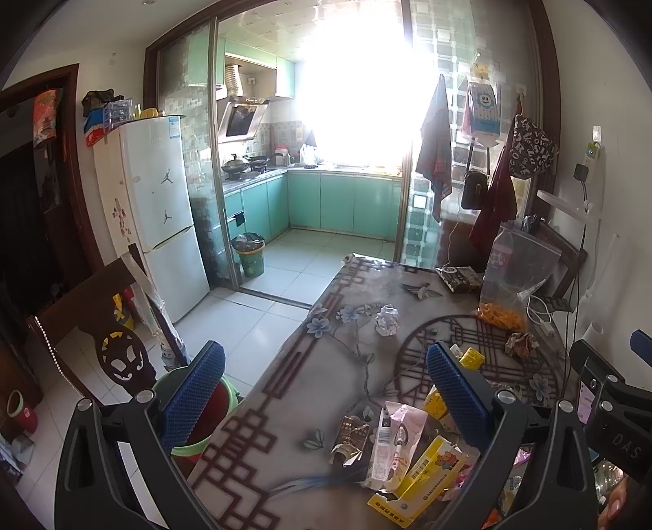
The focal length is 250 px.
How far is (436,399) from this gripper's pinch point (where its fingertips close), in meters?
0.300

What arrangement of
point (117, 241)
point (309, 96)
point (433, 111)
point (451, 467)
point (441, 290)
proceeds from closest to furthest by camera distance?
point (451, 467)
point (441, 290)
point (433, 111)
point (117, 241)
point (309, 96)

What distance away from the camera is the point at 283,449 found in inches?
13.02

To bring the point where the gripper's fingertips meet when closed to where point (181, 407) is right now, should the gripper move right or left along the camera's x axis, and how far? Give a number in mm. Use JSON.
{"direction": "left", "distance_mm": 53}

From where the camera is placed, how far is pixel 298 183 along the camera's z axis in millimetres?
2831

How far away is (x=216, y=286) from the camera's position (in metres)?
2.048

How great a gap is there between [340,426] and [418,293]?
18.45 inches

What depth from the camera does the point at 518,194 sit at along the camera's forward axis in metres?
0.952

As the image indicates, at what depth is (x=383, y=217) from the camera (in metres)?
2.705

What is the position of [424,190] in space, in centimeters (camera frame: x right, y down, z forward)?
(49.0, -42.4, 114.2)

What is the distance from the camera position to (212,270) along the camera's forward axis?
2023 mm

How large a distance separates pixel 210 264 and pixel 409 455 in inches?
82.00

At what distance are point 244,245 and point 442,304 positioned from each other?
1.774m

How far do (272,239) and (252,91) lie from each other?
1953 millimetres

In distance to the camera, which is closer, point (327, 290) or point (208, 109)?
point (327, 290)

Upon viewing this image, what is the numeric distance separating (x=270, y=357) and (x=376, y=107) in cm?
286.3

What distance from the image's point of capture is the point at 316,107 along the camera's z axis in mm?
2740

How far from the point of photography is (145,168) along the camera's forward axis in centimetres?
112.4

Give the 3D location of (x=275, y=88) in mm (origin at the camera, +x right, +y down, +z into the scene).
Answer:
(-614, -2248, 2365)

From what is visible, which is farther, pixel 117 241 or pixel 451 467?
pixel 117 241

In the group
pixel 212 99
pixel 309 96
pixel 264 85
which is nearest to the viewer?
pixel 212 99

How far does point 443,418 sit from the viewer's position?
1.055ft

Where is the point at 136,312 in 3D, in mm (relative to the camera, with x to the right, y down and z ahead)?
(-1467, 295, 1513)

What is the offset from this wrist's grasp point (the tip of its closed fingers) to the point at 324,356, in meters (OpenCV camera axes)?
(-0.004, 0.138, 0.381)

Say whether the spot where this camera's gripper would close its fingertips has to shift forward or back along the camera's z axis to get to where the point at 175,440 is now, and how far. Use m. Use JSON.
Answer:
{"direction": "back", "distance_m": 0.068}

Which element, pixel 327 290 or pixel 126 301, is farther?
pixel 126 301

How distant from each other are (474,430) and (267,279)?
2164 millimetres
